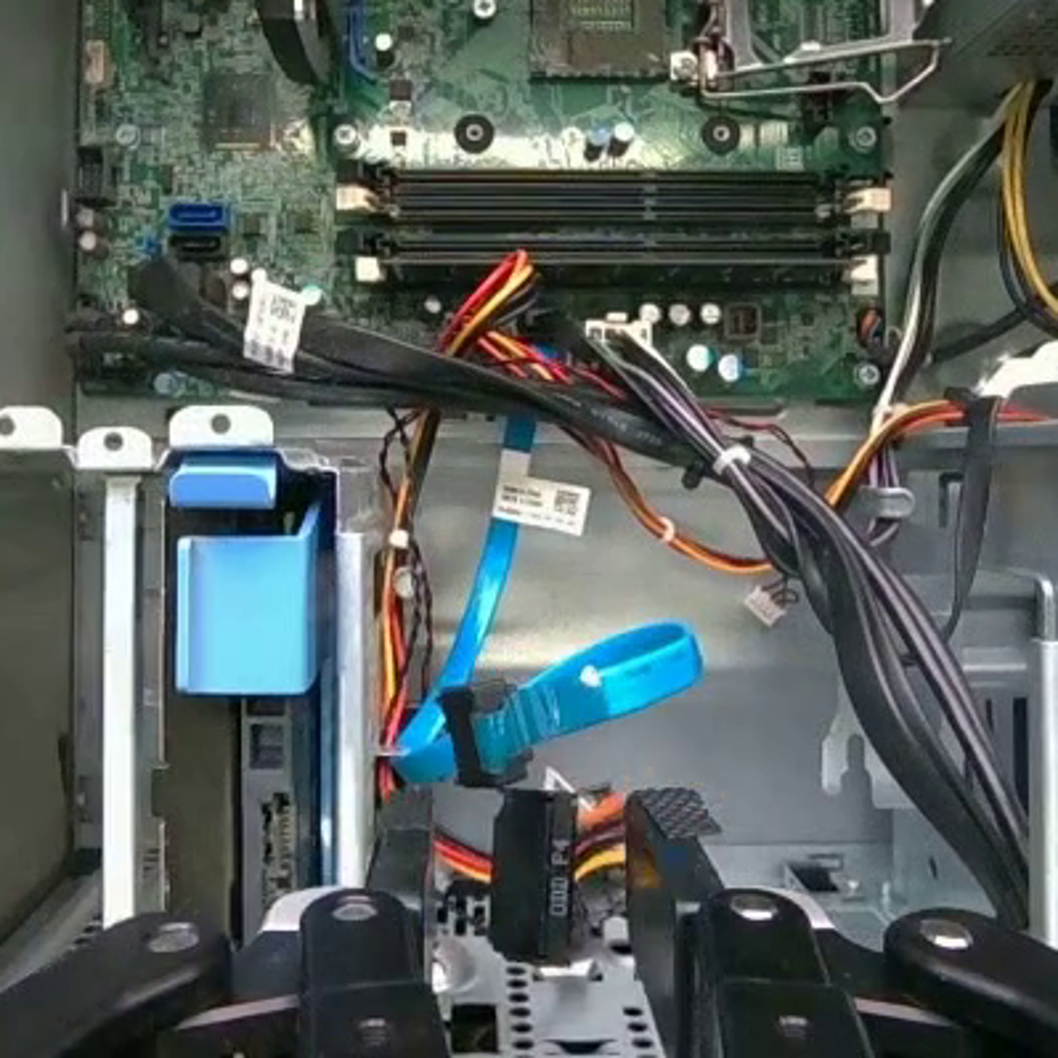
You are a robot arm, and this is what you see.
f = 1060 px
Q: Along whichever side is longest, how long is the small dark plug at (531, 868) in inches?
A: My estimate is 1 inch.
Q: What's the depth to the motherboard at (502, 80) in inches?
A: Somewhere near 13 inches.
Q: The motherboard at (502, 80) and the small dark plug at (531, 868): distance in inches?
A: Just about 9 inches.
